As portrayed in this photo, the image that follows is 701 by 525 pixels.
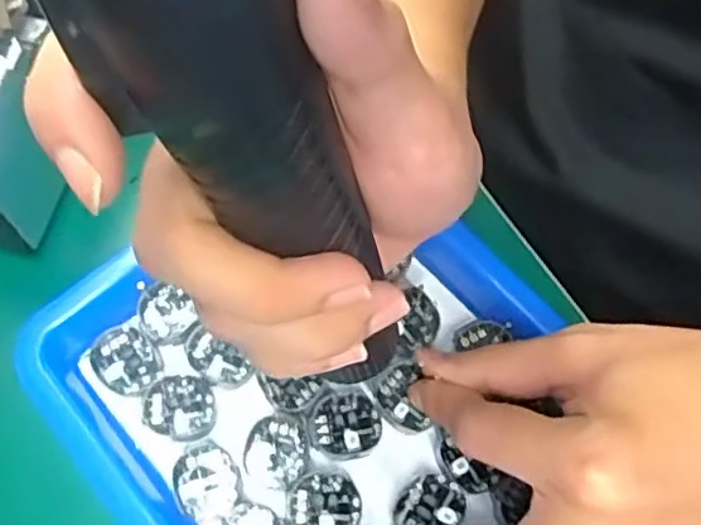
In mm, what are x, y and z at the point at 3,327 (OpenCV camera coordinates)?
(-152, 28, 320)

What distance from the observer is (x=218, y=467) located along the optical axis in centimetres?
28.1

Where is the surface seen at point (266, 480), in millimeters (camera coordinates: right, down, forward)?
(-32, 83, 279)

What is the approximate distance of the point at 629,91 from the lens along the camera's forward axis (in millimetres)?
264

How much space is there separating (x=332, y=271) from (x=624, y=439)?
0.331ft

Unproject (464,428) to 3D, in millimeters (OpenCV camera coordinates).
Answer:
(38, 55, 243)

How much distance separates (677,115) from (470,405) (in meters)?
0.124

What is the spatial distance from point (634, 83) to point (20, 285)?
264 mm

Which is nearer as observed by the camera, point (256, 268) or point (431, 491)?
point (256, 268)

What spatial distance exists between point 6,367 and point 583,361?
0.239m

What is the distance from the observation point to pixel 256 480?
27.9cm

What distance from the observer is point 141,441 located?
0.286 m

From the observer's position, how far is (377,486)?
290mm

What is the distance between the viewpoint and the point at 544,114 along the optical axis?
29.5cm

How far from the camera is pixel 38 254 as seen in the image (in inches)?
12.66

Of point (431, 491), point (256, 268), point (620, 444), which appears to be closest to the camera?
point (256, 268)

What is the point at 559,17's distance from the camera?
0.275m

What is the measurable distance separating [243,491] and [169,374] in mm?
55

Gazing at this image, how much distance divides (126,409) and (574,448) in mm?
172

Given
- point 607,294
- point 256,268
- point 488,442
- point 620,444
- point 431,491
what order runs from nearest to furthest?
point 256,268, point 620,444, point 488,442, point 431,491, point 607,294

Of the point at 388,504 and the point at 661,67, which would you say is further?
the point at 388,504

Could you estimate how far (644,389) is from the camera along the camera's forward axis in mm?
217

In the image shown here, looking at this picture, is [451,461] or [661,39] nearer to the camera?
[661,39]
